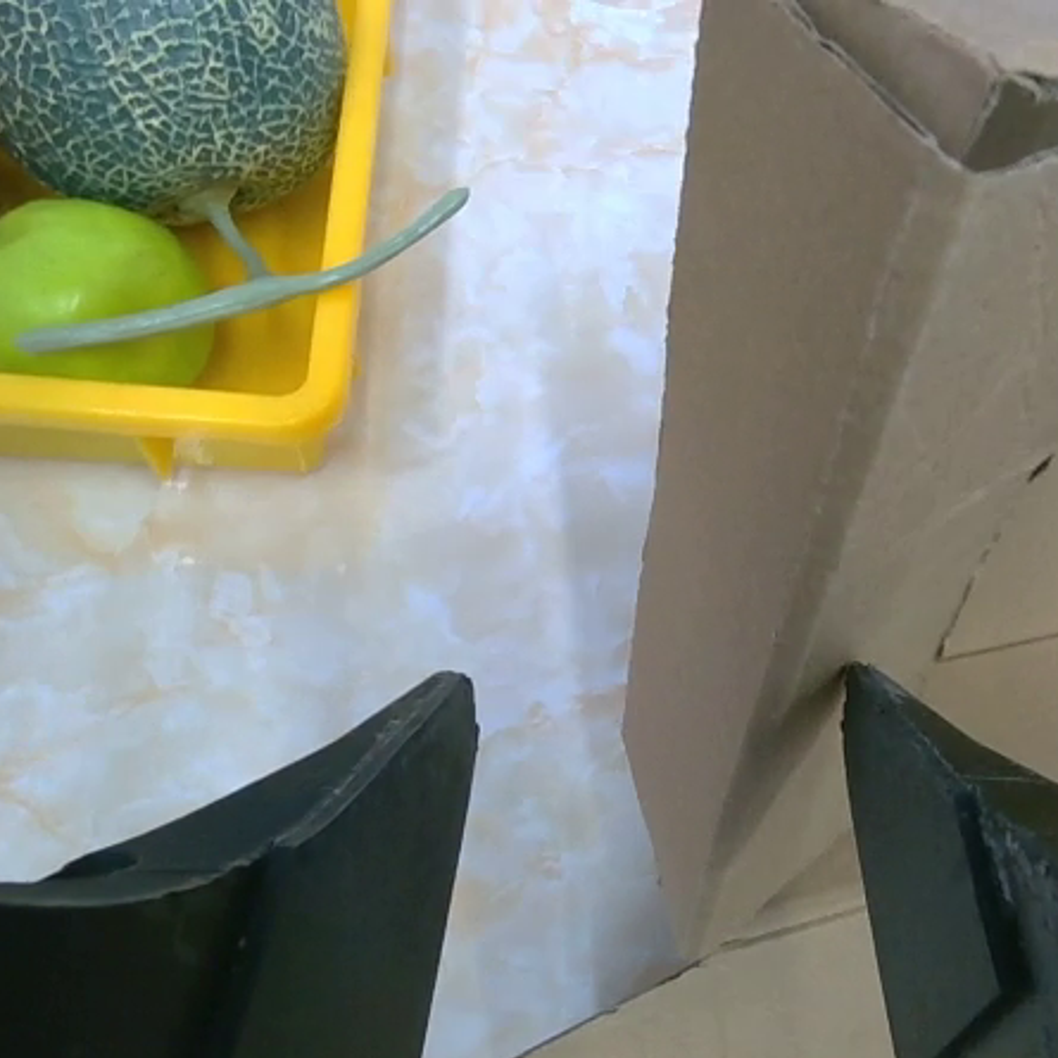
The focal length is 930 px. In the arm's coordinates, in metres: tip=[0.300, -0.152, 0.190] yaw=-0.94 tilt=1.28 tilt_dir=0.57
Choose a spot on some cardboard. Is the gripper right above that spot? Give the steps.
Cardboard: pixel (1030, 402)
Where the gripper would land: (556, 833)
Offset right in the image: about 0.039 m
Offset up in the image: about 0.027 m
Image right, in the arm's axes = (cos(yaw), sin(yaw)) = (cos(-0.94), sin(-0.94)) = (0.590, -0.808)
Image up, in the arm's axes = (-sin(yaw), cos(yaw)) = (0.808, 0.590)
Move = offset right * image right + offset up * image up = 0.039 * (0.590, -0.808) + 0.027 * (0.808, 0.590) = (0.045, -0.016) m
Goal = tip + move = (0.300, -0.152) + (0.045, -0.016) = (0.345, -0.168) m
Length of the move = sqrt(0.045^2 + (-0.016)^2) = 0.048 m
Lined up (within 0.02 m)? 0.048 >= 0.02, so no
